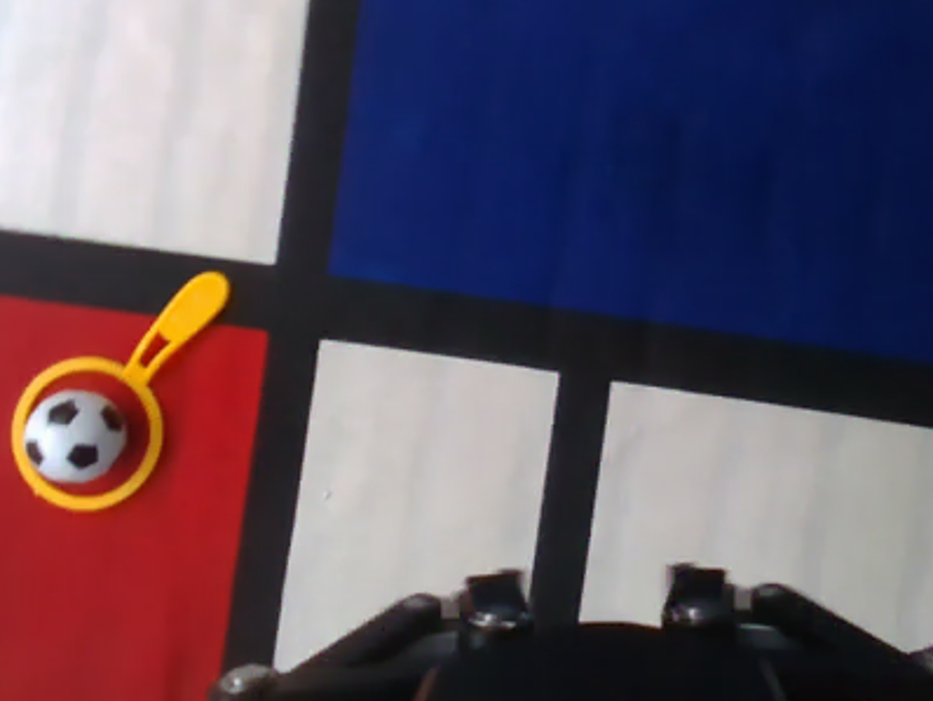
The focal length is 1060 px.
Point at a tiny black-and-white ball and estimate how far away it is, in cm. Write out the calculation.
Position in the image: (76, 423)
Endpoints: (75, 390), (75, 481)
Size in pixels = 481 - 390 = 91 px
True size: about 3.4 cm
Distance from the camera = focal length * true size / size in pixels = 1060 * 3.4 / 91 = 39.6 cm
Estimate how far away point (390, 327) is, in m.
0.42
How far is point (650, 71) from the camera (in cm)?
42.7
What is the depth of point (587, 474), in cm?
42.4
